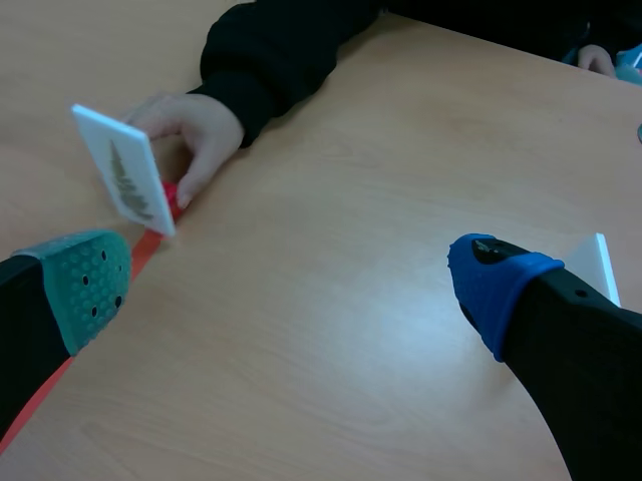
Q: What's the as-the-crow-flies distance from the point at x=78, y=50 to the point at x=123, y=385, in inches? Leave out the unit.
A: 16.8
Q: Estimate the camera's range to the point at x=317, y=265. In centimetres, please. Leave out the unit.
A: 36.7
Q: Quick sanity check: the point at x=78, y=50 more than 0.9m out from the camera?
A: no
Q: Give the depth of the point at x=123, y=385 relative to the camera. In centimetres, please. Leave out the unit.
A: 30.3
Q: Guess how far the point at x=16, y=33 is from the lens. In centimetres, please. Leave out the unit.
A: 49.7
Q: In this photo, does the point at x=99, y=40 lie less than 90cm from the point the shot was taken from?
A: yes
